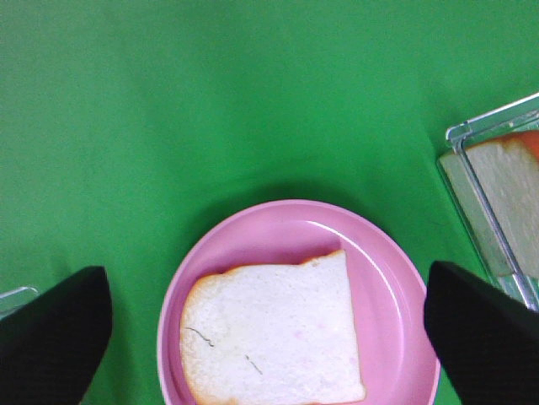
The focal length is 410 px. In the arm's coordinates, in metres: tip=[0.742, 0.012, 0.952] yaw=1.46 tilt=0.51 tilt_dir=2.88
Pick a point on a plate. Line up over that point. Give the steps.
Plate: at (287, 231)
Going straight down, the gripper lands at: (238, 261)
Gap right in the picture ≈ 0.039 m
Gap up in the picture ≈ 0.024 m
Picture right, in the arm's axes = (cos(yaw), sin(yaw)) = (cos(1.46), sin(1.46)) = (0.111, 0.994)
Picture up, in the arm's axes = (-sin(yaw), cos(yaw)) = (-0.994, 0.111)
Move = gap right × picture right + gap up × picture up = 0.039 × (0.111, 0.994) + 0.024 × (-0.994, 0.111) = (-0.020, 0.041) m
Goal = tip + move = (0.742, 0.012) + (-0.020, 0.041) = (0.722, 0.053) m
Length of the move = √((-0.020)² + 0.041²) = 0.046 m
Lined up already (within 0.02 m)? 0.046 ≥ 0.02, so no
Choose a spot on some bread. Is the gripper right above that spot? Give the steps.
Bread: at (268, 337)
Going straight down, the gripper lands at: (238, 261)
Gap right in the picture ≈ 0.022 m
Gap up in the picture ≈ -0.054 m
Picture right, in the arm's axes = (cos(yaw), sin(yaw)) = (cos(1.46), sin(1.46)) = (0.111, 0.994)
Picture up, in the arm's axes = (-sin(yaw), cos(yaw)) = (-0.994, 0.111)
Move = gap right × picture right + gap up × picture up = 0.022 × (0.111, 0.994) + (-0.054) × (-0.994, 0.111) = (0.056, 0.016) m
Goal = tip + move = (0.742, 0.012) + (0.056, 0.016) = (0.798, 0.028) m
Length of the move = √(0.056² + 0.016²) = 0.058 m
Lined up (within 0.02 m)? 0.058 ≥ 0.02, so no
